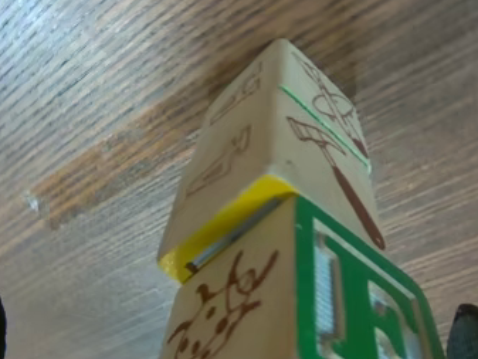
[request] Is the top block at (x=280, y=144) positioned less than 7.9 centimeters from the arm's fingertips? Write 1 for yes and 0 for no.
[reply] 1
